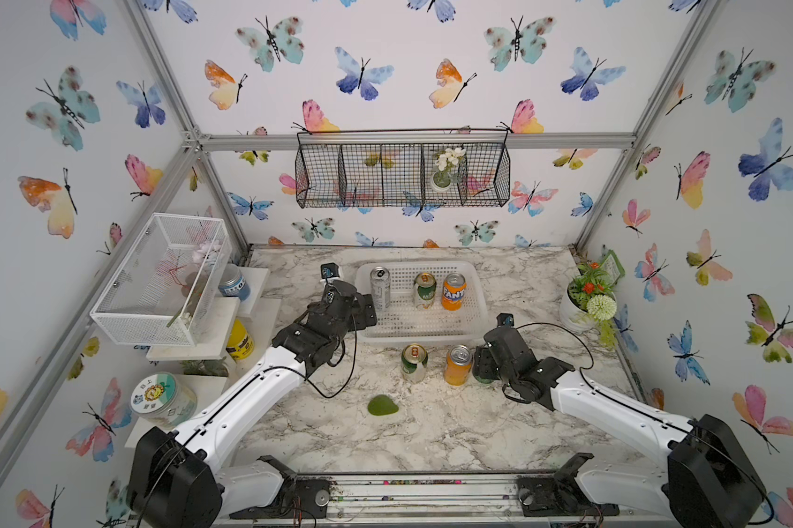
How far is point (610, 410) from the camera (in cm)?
50.8
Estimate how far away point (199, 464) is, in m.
0.40
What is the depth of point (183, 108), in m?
0.88
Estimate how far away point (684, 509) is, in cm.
43.4
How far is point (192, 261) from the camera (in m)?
0.79
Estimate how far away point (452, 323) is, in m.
1.03
